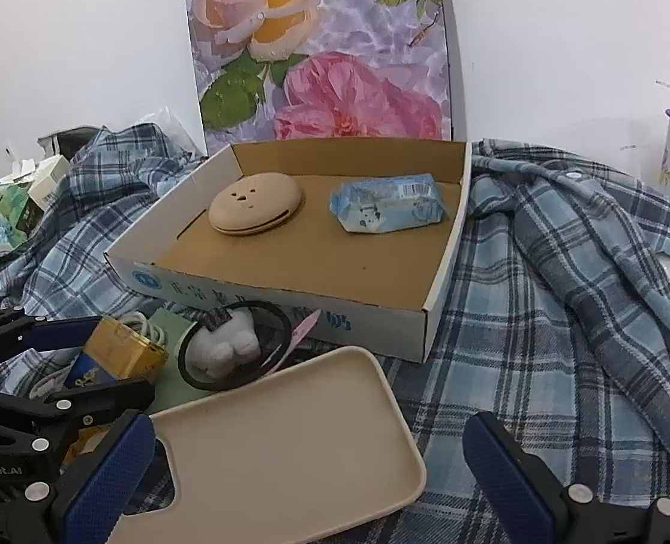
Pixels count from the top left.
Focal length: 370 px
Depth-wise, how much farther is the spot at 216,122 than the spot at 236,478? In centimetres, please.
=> approx. 28 cm
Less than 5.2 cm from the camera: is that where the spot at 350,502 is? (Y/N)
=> N
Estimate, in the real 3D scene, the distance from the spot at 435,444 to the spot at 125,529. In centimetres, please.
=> approx. 15 cm
